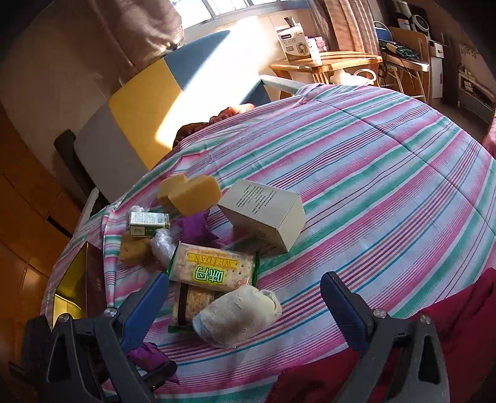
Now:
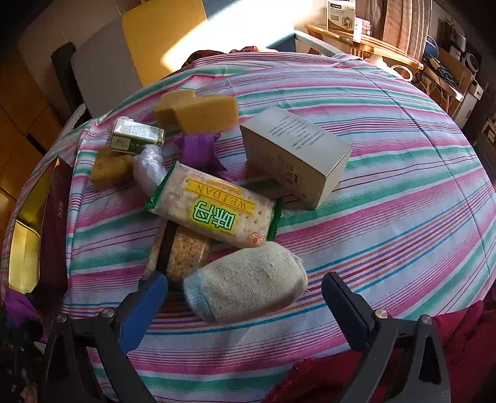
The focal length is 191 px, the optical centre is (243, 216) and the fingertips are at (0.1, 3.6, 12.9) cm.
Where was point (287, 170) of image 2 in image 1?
[257, 229]
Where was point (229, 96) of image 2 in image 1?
[210, 175]
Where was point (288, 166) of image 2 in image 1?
[256, 226]
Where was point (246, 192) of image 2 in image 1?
[230, 253]
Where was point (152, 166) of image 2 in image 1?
[164, 246]
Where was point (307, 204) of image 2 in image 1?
[281, 249]
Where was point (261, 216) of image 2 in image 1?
[243, 268]
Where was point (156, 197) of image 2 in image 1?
[169, 268]
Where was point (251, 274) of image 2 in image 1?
[229, 307]
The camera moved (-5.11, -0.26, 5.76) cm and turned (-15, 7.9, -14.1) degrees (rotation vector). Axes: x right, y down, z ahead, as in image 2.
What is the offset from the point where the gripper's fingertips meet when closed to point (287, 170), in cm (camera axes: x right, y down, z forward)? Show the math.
Match in image 1: (257, 229)
Lens distortion: small
Corrected for the turn = (257, 229) rotated by (15, -7.9, 14.1) degrees = (233, 179)
Shift in x = 233 - 287 = -54 px
Pixels from centre = 233 - 243 = -10 px
Depth = (focal length * move right - pixels from centre * move ahead) / shift = (191 * (-5.11) - (-10) * 5.76) / (-54) = (-976.01 - (-57.6)) / (-54) = -918.41 / (-54) = 17.0 cm
Right of the camera: about 4.0 cm
Down from the camera: about -4.3 cm
From the fingertips = (right, down, depth) - fingertips = (4.0, -4.3, 17.0) - (0.1, 3.6, 12.9) = (3.9, -7.9, 4.1) cm
Would the fingertips close on that exact spot? no
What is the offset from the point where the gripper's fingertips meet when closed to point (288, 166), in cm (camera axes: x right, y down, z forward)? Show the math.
Match in image 1: (256, 226)
Lens distortion: small
Corrected for the turn = (256, 226) rotated by (15, -7.9, 14.1) degrees = (233, 175)
Shift in x = 233 - 288 = -55 px
Pixels from centre = 233 - 243 = -10 px
Depth = (focal length * move right - pixels from centre * move ahead) / shift = (191 * (-5.11) - (-10) * 5.76) / (-55) = (-976.01 - (-57.6)) / (-55) = -918.41 / (-55) = 16.7 cm
Right of the camera: about 4.1 cm
Down from the camera: about -4.6 cm
From the fingertips = (right, down, depth) - fingertips = (4.1, -4.6, 16.7) - (0.1, 3.6, 12.9) = (4.0, -8.2, 3.8) cm
Would the fingertips close on that exact spot? no
